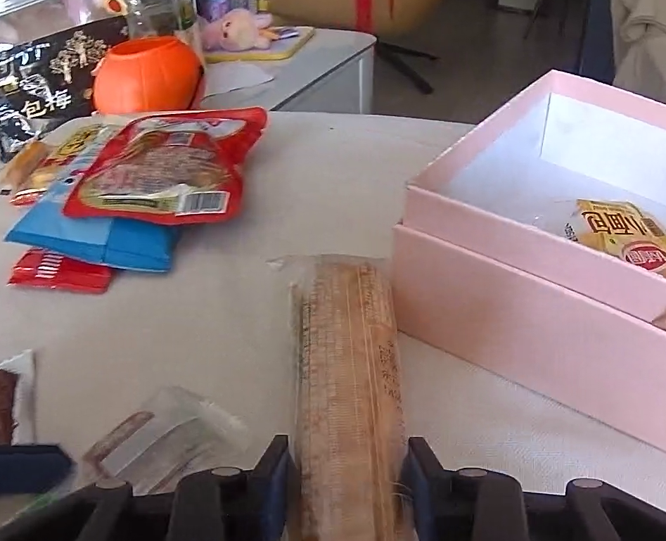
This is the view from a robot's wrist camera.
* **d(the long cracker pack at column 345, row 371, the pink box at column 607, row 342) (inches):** 3.4
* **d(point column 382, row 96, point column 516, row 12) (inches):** 93.7
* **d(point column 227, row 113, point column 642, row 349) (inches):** 11.0
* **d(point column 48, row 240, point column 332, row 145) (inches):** 7.7
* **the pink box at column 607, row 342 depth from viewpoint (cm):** 15.4
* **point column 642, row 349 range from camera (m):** 0.146
